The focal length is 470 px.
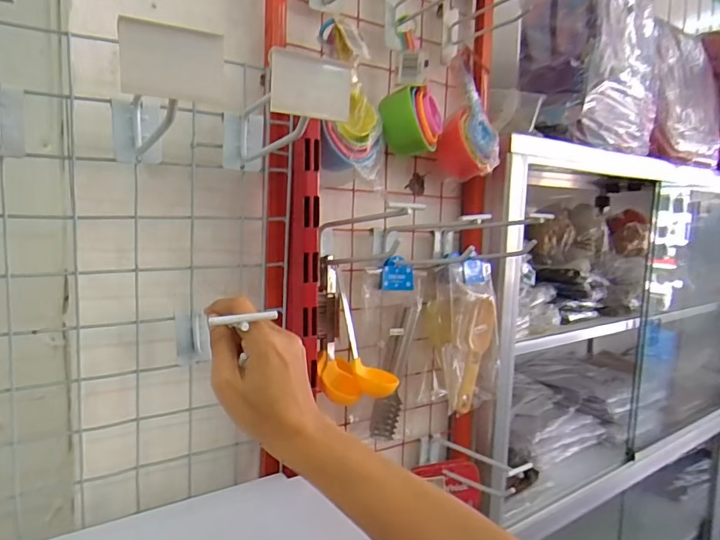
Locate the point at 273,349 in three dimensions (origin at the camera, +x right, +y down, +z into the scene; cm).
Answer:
(-6.5, 5.9, 34.3)

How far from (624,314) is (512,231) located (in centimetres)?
46.7

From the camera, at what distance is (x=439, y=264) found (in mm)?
679

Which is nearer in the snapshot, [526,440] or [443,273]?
[443,273]

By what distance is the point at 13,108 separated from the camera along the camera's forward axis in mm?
357

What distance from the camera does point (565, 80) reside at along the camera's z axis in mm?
807

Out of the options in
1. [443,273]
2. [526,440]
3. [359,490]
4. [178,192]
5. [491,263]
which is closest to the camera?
[359,490]

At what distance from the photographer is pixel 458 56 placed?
2.191ft

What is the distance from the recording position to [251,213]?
1.694 feet

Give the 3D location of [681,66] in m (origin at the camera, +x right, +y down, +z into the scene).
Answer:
(0.711, -0.452, 1.090)

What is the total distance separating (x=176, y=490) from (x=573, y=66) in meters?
0.858

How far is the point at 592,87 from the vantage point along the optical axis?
79.3 centimetres

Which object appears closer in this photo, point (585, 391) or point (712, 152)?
point (712, 152)

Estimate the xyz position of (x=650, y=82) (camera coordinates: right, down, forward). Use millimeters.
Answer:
(532, -345, 899)

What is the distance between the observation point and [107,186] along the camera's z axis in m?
0.452

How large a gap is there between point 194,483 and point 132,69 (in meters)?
0.442

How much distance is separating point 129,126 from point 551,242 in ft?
3.881

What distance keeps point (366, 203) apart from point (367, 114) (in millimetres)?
118

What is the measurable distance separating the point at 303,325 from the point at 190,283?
0.123 meters

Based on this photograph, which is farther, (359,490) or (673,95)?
(673,95)

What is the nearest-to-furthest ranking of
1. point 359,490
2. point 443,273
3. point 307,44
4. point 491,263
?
point 359,490 → point 307,44 → point 443,273 → point 491,263

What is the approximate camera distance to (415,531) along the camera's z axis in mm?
308

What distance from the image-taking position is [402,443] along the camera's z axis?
71.2 cm
